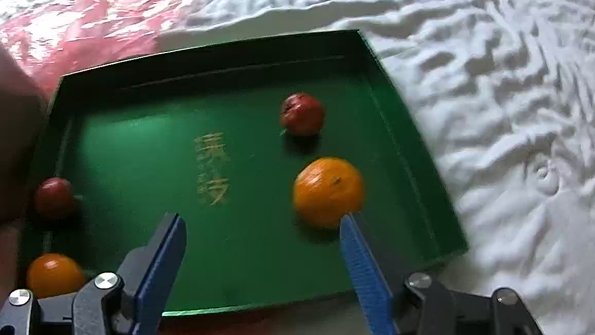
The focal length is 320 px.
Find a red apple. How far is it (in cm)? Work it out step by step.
Position in the image: (301, 112)
Edge pixels: (280, 111), (324, 118)
Apparent size = sqrt((324 - 280)^2 + (118 - 111)^2) = 45 px
True size ≈ 3.3 cm
Depth = focal length * true size / apparent size = 320 * 3.3 / 45 = 23.5 cm
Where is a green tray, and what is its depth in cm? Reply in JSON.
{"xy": [181, 132], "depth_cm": 25.2}
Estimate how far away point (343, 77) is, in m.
0.284
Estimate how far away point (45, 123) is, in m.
0.225
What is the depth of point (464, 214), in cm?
19.2
